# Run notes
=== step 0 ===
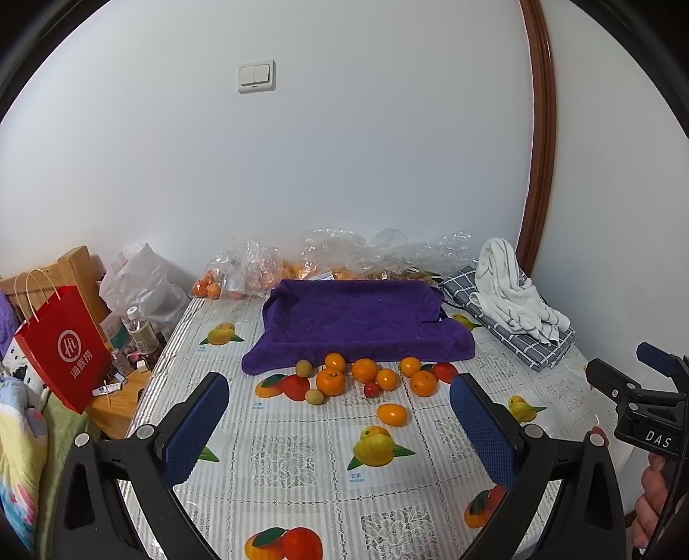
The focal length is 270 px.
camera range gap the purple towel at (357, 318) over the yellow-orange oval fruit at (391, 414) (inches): 8.1
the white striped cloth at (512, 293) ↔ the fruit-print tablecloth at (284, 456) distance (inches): 20.0
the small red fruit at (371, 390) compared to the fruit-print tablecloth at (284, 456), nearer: fruit-print tablecloth
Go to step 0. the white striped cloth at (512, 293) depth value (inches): 18.4
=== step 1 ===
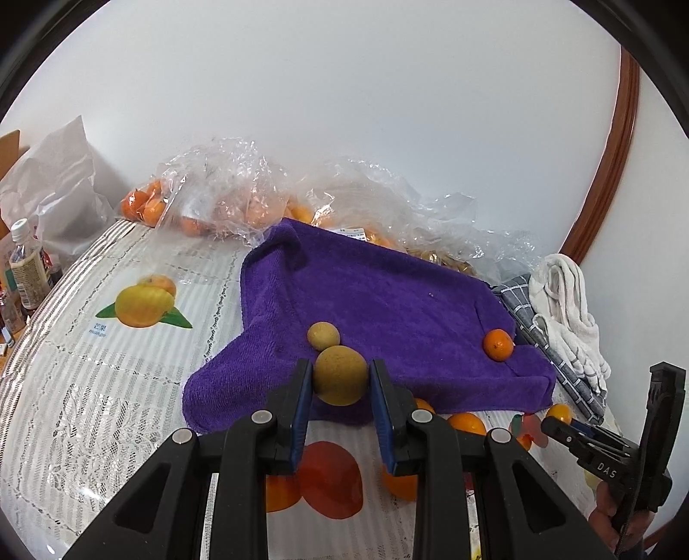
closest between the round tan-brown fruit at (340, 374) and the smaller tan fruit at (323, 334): round tan-brown fruit
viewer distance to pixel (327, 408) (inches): 6.3
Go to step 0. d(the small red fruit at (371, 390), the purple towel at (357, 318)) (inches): 7.4
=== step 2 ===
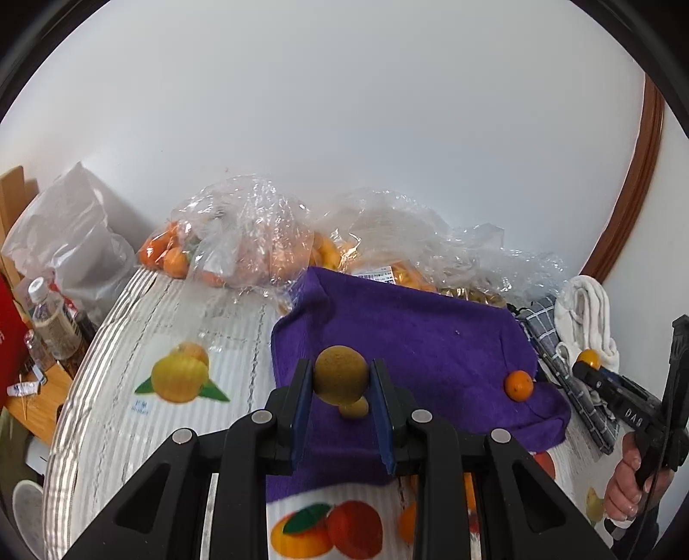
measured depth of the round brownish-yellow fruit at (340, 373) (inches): 4.4
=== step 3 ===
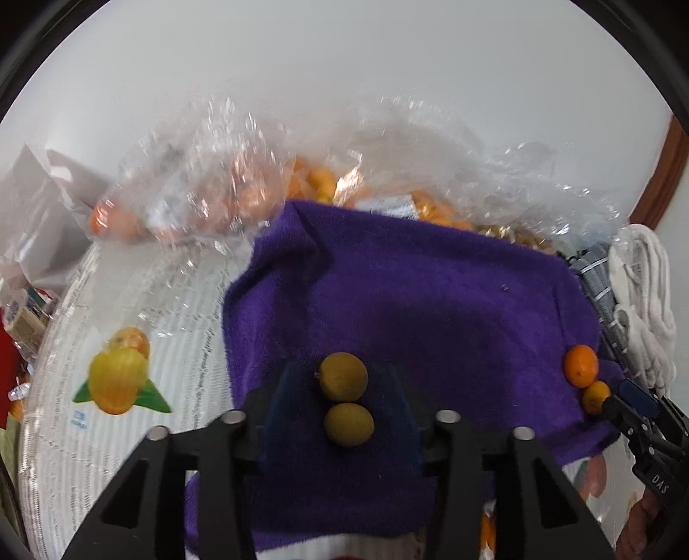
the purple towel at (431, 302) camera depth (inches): 8.0
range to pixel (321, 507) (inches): 4.0
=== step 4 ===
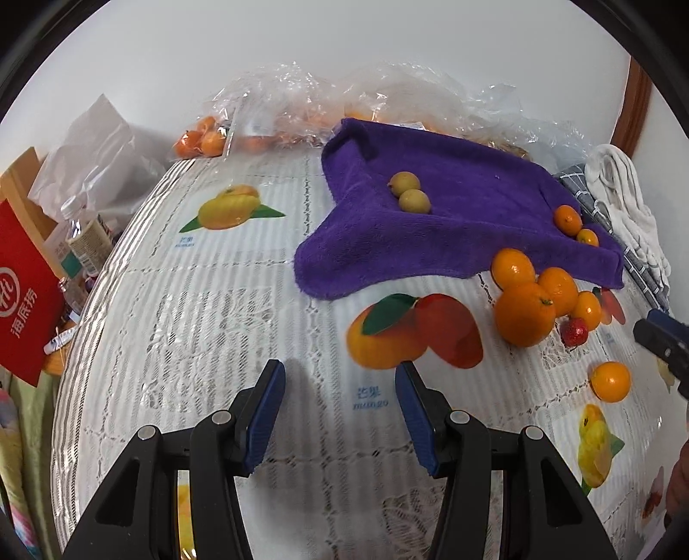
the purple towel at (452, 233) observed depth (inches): 6.0
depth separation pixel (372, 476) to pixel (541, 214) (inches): 5.9
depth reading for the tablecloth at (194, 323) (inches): 5.4
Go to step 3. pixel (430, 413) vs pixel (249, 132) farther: pixel (249, 132)
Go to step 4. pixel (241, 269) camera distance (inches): 6.5
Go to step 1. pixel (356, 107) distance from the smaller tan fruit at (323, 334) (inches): 13.5
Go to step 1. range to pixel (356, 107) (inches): 12.8
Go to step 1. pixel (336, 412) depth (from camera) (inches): 6.4
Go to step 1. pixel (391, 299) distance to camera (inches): 12.2
